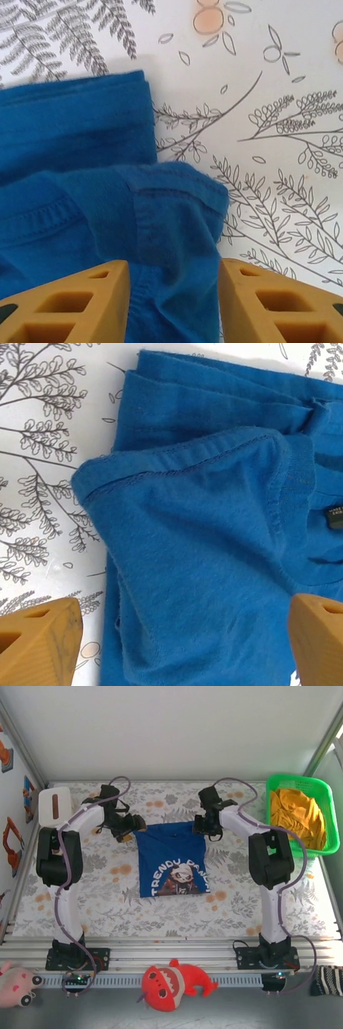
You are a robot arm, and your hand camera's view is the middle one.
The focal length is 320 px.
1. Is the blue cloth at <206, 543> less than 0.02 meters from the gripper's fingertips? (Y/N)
N.
